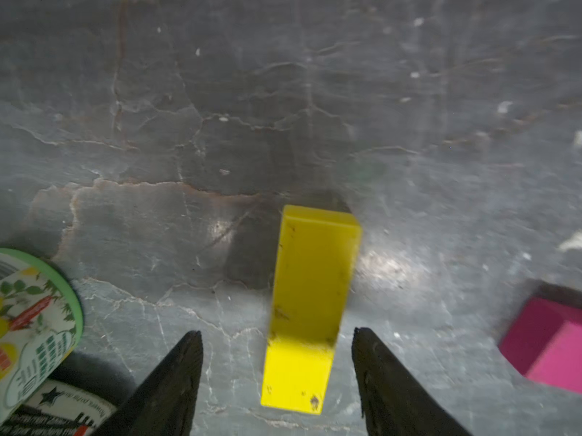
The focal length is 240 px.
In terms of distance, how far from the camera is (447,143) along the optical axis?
9.3cm

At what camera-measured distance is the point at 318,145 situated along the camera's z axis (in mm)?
94

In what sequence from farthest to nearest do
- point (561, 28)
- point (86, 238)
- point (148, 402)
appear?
point (86, 238) → point (561, 28) → point (148, 402)

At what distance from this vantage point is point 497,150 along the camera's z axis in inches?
3.70

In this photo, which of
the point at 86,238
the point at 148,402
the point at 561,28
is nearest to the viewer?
the point at 148,402

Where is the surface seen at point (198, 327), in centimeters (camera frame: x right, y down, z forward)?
(-4.6, 5.1, 12.0)

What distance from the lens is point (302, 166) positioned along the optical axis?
3.80 inches

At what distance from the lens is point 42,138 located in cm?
9.3

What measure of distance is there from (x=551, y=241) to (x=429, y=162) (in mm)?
60

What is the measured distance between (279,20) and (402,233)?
8.8 cm

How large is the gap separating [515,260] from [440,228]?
1.38 inches

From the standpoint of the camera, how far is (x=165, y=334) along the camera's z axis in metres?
0.122

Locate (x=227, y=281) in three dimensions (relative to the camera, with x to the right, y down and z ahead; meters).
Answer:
(-0.030, 0.027, 0.112)

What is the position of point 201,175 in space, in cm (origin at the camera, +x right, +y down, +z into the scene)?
(-3.7, -1.6, 9.8)

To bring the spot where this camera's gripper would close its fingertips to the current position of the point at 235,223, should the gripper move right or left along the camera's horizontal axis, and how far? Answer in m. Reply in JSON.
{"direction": "left", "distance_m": 0.019}

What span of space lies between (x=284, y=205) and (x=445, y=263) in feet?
0.237

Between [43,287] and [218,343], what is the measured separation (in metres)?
0.081

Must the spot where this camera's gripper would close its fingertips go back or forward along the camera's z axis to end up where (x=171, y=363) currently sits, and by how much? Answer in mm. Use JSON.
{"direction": "back", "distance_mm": 23}

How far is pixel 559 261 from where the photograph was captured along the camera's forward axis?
0.354ft

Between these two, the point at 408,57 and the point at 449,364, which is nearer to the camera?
the point at 408,57

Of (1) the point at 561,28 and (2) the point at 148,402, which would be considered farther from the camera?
(1) the point at 561,28

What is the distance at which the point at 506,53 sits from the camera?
84 millimetres

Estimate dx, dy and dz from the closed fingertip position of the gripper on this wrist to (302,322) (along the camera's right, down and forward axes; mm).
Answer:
(10, -9, 1)

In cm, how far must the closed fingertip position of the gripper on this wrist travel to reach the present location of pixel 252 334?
2.9

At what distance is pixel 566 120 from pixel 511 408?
13.0 cm

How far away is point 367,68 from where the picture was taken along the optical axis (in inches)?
3.39

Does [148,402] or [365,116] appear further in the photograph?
[365,116]
